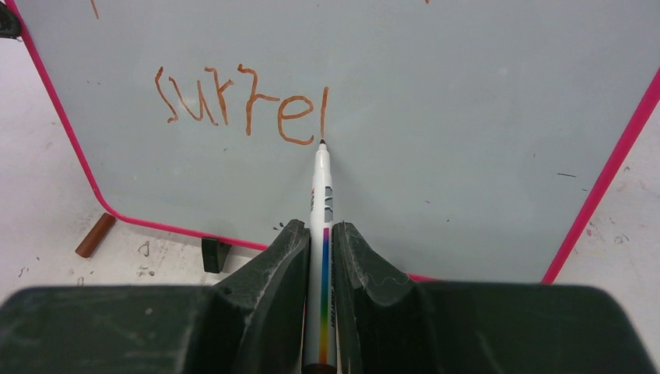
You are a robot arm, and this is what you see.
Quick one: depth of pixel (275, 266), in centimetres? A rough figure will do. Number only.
9
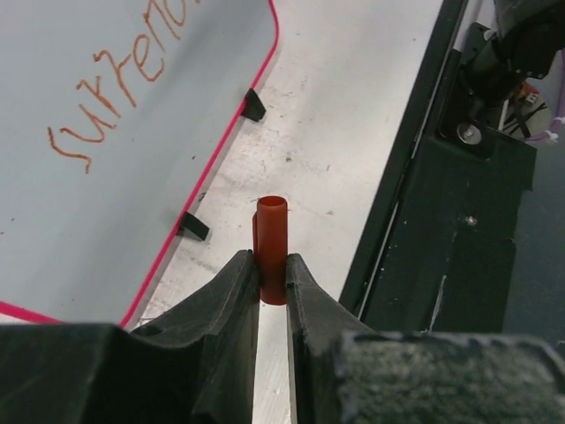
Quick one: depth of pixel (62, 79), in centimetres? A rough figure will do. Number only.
21
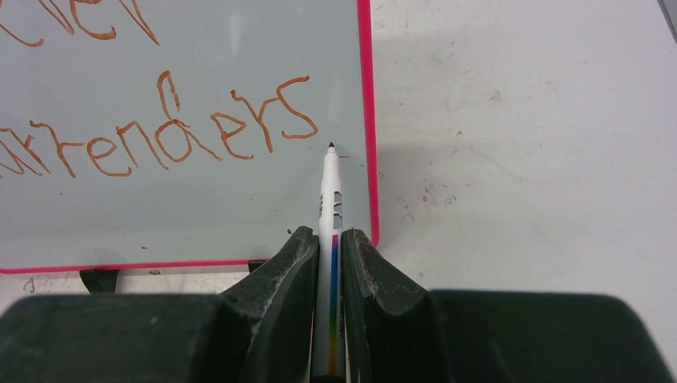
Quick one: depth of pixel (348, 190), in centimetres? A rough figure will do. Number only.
22
